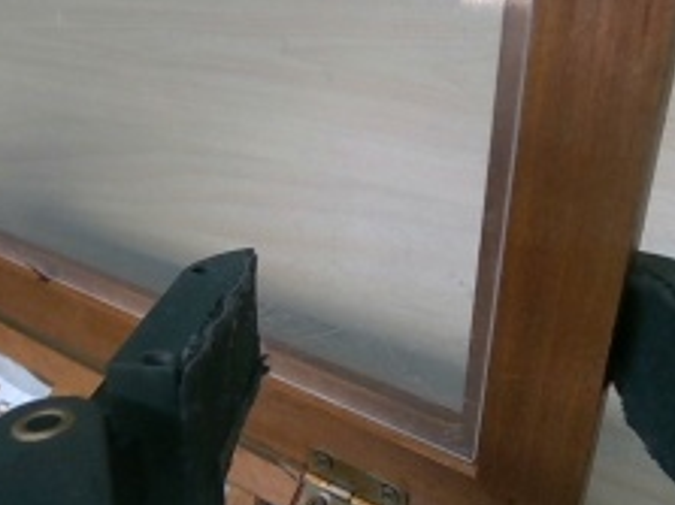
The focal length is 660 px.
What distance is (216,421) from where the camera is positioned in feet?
0.272

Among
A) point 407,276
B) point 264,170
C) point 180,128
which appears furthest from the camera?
point 180,128

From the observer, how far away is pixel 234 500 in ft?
0.476

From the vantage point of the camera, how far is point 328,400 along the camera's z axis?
151 mm

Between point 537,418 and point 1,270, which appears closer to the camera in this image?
point 537,418

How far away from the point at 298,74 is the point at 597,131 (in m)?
0.215

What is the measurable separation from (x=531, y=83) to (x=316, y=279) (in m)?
0.153

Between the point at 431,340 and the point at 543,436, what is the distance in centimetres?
10.8

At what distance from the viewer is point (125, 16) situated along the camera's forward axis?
34.7 cm

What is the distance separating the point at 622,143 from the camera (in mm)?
76

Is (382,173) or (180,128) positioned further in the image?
(180,128)

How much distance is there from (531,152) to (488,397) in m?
0.037

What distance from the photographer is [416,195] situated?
22.8 cm

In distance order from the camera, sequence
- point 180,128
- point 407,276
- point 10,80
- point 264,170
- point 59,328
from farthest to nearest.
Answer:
point 10,80 > point 180,128 > point 264,170 > point 407,276 > point 59,328

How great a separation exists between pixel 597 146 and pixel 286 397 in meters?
0.100

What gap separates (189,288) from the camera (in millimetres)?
93

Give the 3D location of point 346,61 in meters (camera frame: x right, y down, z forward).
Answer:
(0.004, -0.079, 0.271)

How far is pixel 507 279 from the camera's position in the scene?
8.9 centimetres

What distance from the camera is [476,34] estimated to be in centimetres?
25.2

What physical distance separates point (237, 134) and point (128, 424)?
213 millimetres

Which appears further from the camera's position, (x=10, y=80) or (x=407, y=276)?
(x=10, y=80)

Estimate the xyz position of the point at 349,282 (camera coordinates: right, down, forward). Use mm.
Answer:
(4, 10, 221)

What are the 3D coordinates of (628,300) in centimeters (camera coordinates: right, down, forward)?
(3.9, 0.7, 8.6)
